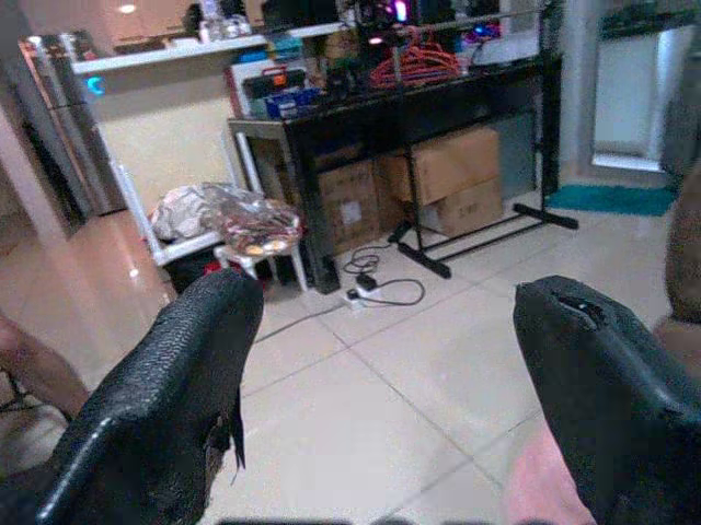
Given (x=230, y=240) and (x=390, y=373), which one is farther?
(x=230, y=240)

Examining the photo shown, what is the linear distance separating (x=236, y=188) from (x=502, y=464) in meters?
1.316

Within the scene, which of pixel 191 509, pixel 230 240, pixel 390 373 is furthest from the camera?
pixel 230 240

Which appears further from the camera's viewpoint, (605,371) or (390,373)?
(390,373)

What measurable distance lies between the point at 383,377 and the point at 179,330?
1265 millimetres

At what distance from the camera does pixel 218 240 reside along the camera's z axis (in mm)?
1840

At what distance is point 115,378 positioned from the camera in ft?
0.228

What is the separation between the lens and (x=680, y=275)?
712mm

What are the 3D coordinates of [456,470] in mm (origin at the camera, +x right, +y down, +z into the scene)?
(217, 464, 989)

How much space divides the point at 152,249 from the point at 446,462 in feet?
4.406

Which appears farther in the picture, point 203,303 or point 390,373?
point 390,373

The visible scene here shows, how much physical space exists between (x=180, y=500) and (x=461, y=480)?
1.035 m

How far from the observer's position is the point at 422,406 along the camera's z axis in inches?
46.04

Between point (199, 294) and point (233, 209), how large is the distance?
1.569 m

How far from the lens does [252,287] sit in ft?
0.323

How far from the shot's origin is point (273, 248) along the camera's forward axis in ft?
5.268

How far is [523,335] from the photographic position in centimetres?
10.5

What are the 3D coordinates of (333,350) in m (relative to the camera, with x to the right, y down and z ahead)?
(-0.077, 0.287, 1.439)

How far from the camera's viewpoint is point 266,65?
190.0cm

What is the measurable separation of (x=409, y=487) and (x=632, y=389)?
1028 millimetres

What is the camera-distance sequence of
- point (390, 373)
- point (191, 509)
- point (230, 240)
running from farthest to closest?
point (230, 240), point (390, 373), point (191, 509)

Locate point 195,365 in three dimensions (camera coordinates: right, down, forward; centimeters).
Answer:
(-2.4, 1.6, 6.7)

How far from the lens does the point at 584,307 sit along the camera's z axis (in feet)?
0.255
